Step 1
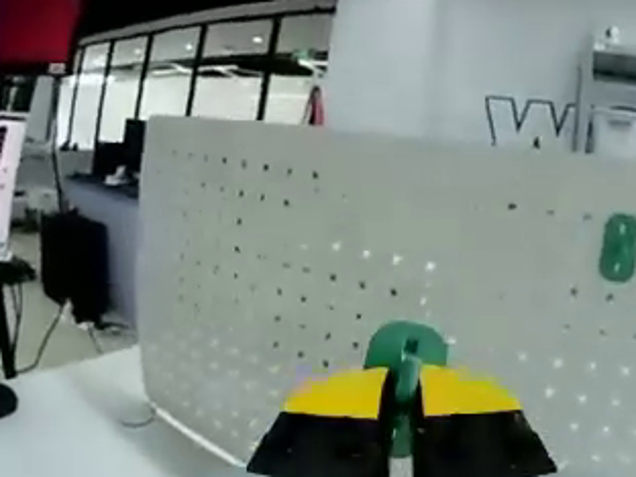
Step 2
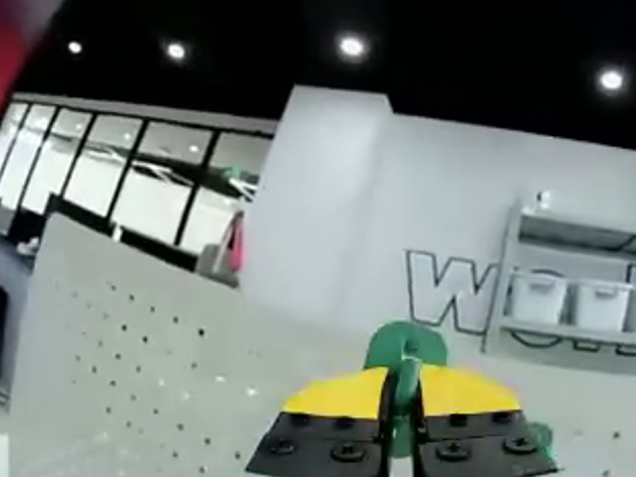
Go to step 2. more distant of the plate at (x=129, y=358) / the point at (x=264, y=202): The point at (x=264, y=202).
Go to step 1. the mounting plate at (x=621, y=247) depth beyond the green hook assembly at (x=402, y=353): 100 millimetres.
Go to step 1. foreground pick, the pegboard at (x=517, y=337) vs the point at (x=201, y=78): The pegboard at (x=517, y=337).
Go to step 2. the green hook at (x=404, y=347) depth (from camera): 130 millimetres.
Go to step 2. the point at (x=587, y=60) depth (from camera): 2062 millimetres.
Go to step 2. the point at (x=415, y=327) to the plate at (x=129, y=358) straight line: 277 millimetres.
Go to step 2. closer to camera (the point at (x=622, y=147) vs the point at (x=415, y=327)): The point at (x=415, y=327).
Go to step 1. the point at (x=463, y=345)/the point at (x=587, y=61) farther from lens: The point at (x=587, y=61).
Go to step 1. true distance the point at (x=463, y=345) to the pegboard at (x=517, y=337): 39 millimetres.
